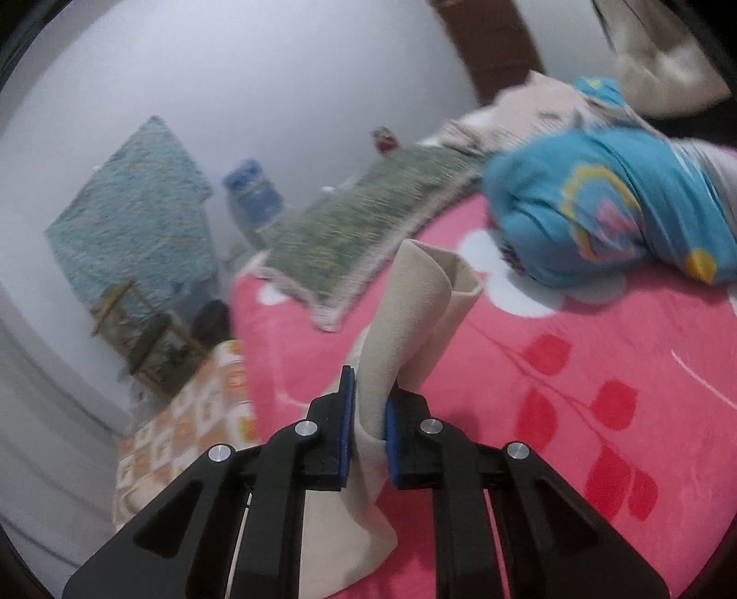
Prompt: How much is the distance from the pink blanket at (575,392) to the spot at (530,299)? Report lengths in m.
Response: 0.12m

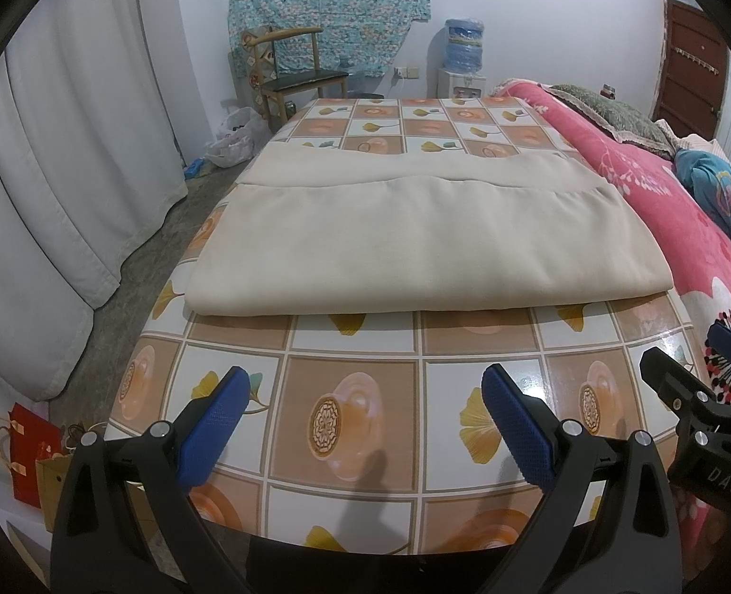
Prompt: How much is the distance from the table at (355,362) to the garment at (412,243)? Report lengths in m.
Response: 0.10m

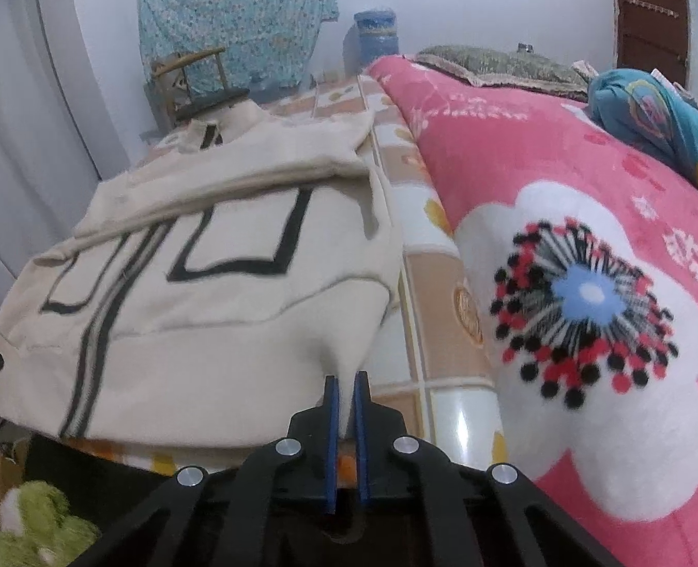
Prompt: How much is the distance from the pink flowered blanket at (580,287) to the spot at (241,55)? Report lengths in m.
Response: 2.26m

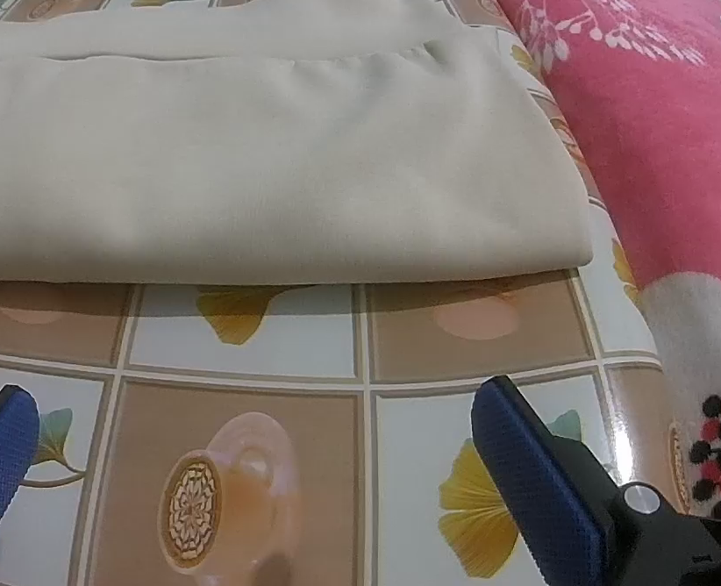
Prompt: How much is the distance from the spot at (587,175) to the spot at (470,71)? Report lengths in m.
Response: 0.09m

